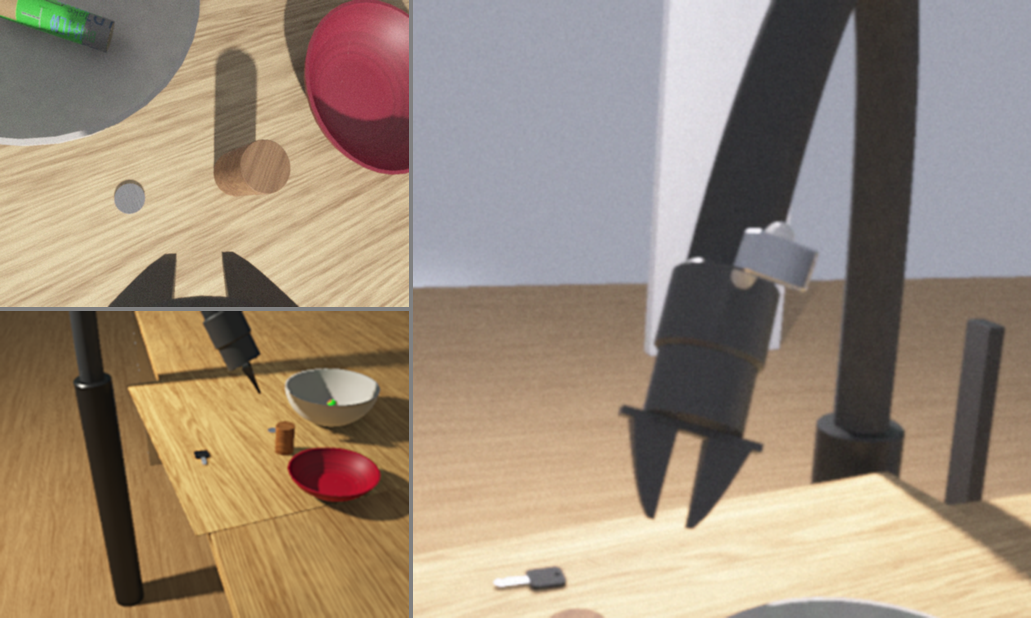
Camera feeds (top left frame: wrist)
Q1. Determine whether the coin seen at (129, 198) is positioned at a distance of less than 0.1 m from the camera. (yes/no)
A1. No

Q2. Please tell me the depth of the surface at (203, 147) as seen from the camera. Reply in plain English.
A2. Around 0.25 m.

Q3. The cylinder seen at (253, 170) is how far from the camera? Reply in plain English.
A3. Depth: 0.20 m.

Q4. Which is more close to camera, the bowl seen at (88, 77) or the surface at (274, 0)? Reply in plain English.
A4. The bowl seen at (88, 77) is closest.

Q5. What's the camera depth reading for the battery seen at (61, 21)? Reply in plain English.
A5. Approximately 0.21 m.

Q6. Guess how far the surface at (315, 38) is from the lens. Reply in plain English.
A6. Approximately 0.25 m.

